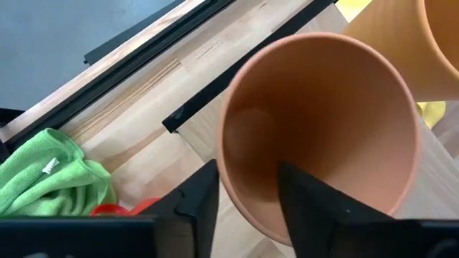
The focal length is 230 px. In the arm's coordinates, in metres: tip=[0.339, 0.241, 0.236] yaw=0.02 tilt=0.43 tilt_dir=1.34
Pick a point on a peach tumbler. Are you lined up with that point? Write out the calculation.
Peach tumbler: pixel (323, 107)
Spot straight below the gripper: (236, 163)
Gap right in the picture ≈ 0.043 m
Gap up in the picture ≈ 0.033 m
Picture right, in the arm's axes = (cos(yaw), sin(yaw)) = (cos(0.02), sin(0.02)) = (1.000, 0.020)
Picture up, in the arm's axes = (-sin(yaw), cos(yaw)) = (-0.020, 1.000)
Move = gap right × picture right + gap up × picture up = 0.043 × (1.000, 0.020) + 0.033 × (-0.020, 1.000) = (0.042, 0.034) m
Goal = tip + move = (0.339, 0.241) + (0.042, 0.034) = (0.381, 0.275) m
Length of the move = √(0.042² + 0.034²) = 0.054 m
Lined up (within 0.02 m)? 0.054 ≥ 0.02, so no
